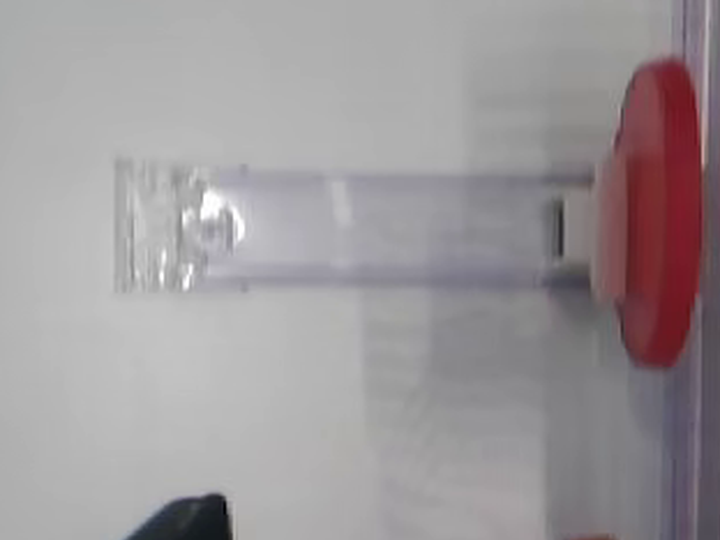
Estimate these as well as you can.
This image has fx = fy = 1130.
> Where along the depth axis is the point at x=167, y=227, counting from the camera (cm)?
35.0 cm.
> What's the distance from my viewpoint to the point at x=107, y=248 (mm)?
Close to 350 mm.
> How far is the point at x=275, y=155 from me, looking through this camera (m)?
It's 0.348 m away.
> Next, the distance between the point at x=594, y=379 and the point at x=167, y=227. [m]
Just about 0.139 m.
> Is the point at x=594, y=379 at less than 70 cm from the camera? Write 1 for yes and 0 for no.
1
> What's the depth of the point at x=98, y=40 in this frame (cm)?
The camera is 34.8 cm from the point at x=98, y=40.
